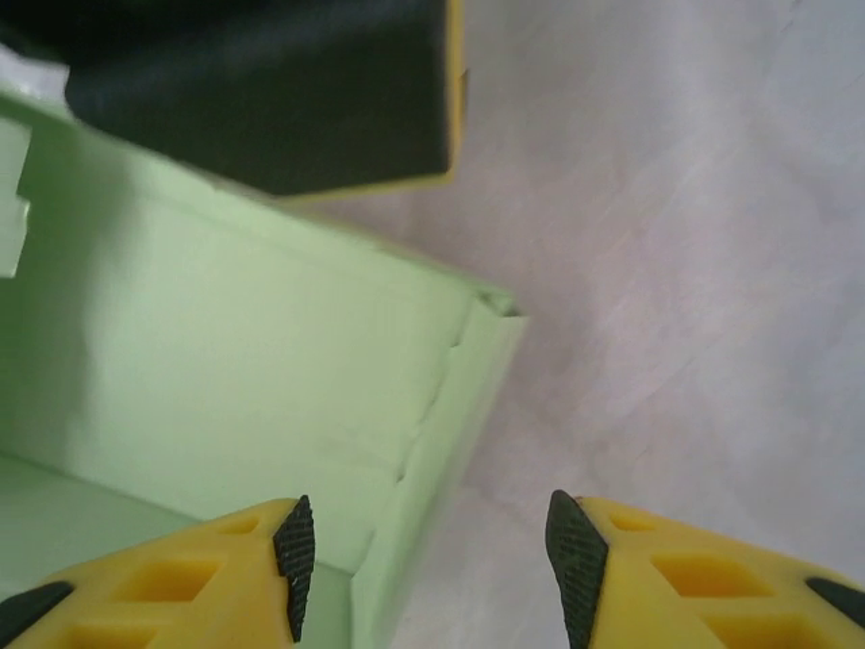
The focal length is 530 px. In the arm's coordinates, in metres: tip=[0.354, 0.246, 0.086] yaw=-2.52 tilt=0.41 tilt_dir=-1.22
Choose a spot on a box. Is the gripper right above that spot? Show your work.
Box: pixel (214, 352)
Spot straight below the gripper: (405, 424)
Offset right in the picture ≈ -0.058 m
Offset up in the picture ≈ 0.023 m
Picture right, in the arm's axes = (cos(yaw), sin(yaw)) = (cos(-2.52), sin(-2.52)) = (-0.813, -0.582)
Picture up, in the arm's axes = (-sin(yaw), cos(yaw)) = (0.582, -0.813)
Move = offset right * picture right + offset up * picture up = -0.058 * (-0.813, -0.582) + 0.023 * (0.582, -0.813) = (0.061, 0.015) m
Goal = tip + move = (0.354, 0.246) + (0.061, 0.015) = (0.415, 0.261) m
Distance to move = sqrt(0.061^2 + 0.015^2) = 0.063 m
Lined up (within 0.02 m)? 0.063 >= 0.02, so no
